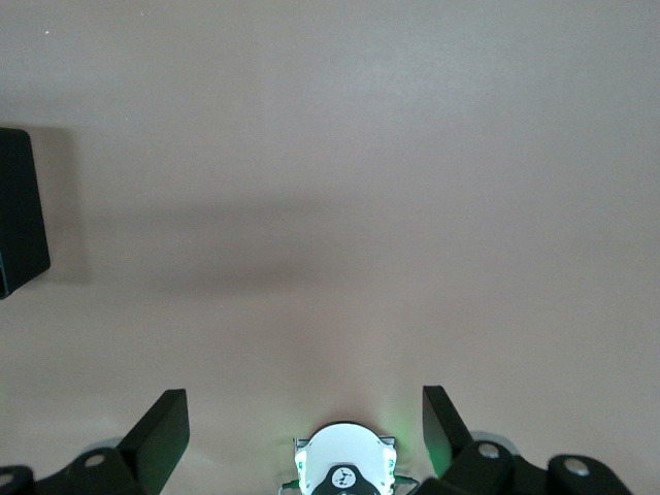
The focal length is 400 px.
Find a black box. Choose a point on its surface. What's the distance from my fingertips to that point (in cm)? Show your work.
Where the fingertips would meet: at (306, 394), depth ~ 16.4 cm
Black box: at (24, 246), depth ~ 56.9 cm
Ahead = object depth - fingertip depth = 56.9 - 16.4 = 40.5 cm
Right of the fingertips ~ -43.3 cm
Down from the fingertips ~ -6.3 cm
Total distance = sqrt(ahead**2 + right**2 + down**2) = sqrt(40.5**2 + (-43.3)**2 + (-6.3)**2) = 59.6 cm
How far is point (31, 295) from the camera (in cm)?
67.0
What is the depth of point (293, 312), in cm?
66.5
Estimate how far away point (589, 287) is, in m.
0.636
